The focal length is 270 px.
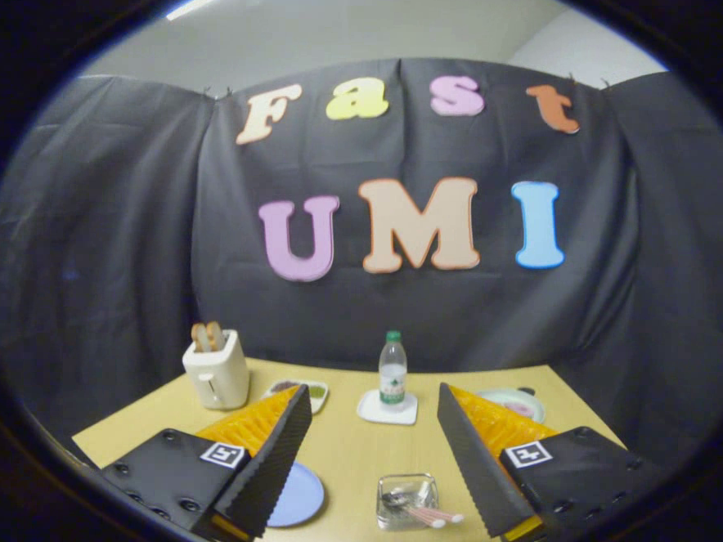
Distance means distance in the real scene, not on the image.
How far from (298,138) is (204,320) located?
0.881m

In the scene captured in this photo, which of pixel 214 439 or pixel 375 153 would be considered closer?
pixel 214 439

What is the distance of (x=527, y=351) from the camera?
68.2cm

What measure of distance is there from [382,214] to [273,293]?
1.513 ft

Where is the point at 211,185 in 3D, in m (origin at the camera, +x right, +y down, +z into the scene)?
(-0.609, -0.397, 0.909)

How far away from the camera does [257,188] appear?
0.870 metres

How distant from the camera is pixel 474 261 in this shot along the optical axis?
0.720m

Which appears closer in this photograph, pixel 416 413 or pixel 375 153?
pixel 416 413

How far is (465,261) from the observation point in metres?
0.726

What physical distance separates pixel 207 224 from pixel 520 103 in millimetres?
1268

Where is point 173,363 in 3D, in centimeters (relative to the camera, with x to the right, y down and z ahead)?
(-78.1, 41.3, 83.4)

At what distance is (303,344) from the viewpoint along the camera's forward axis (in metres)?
0.856

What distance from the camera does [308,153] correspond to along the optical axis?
2.679 ft

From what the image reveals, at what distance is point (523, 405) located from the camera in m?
0.467

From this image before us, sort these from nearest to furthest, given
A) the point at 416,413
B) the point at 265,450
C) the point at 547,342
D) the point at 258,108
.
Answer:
1. the point at 265,450
2. the point at 416,413
3. the point at 547,342
4. the point at 258,108

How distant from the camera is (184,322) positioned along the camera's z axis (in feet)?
2.975

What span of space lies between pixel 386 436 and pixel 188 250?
1.023 metres

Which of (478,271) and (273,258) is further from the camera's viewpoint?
(273,258)

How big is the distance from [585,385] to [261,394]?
0.989 meters

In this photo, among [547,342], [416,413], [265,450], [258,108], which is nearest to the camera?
[265,450]

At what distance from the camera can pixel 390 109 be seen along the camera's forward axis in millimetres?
738

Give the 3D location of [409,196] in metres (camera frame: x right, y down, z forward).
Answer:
(0.137, -0.253, 0.753)

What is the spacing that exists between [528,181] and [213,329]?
1.012m
